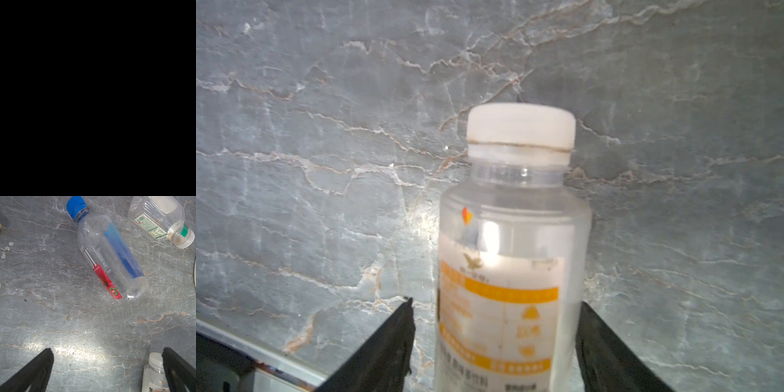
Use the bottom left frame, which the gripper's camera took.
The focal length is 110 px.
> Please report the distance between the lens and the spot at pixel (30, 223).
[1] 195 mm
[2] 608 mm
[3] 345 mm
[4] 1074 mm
[1] 195 mm
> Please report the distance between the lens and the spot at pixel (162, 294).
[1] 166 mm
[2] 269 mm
[2] 269 mm
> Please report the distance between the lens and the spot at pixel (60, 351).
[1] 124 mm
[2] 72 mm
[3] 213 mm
[3] 213 mm
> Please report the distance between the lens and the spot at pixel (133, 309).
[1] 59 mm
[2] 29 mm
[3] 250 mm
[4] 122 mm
[3] 250 mm
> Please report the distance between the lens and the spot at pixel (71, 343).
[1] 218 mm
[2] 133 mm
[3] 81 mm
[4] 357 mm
[1] 218 mm
